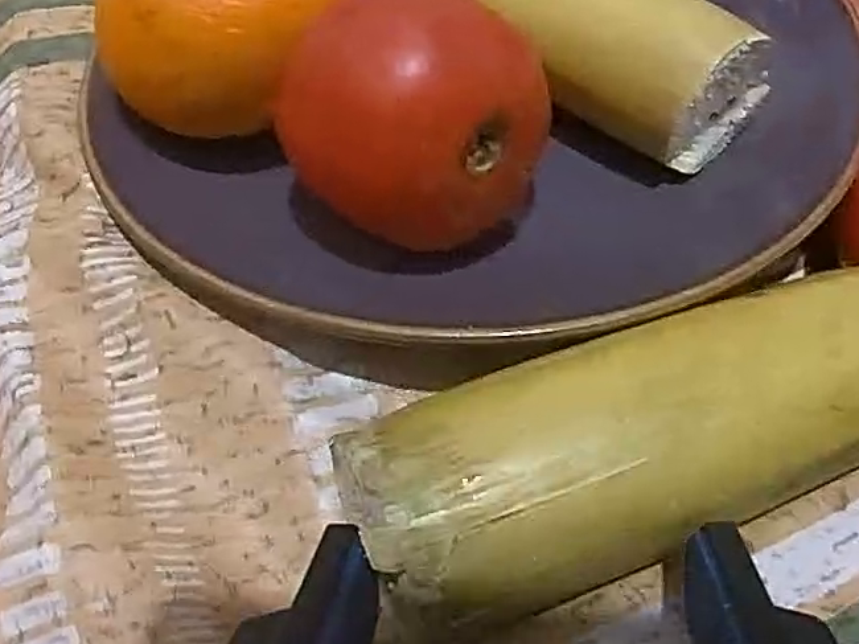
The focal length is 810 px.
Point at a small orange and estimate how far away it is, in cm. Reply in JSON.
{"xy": [206, 0], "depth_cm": 14.0}
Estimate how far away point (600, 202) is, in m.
0.167
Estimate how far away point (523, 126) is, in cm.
13.9
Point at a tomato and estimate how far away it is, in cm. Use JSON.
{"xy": [412, 102], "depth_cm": 12.6}
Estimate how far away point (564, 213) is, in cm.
16.5
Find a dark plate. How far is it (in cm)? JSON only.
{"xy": [617, 240], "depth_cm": 16.0}
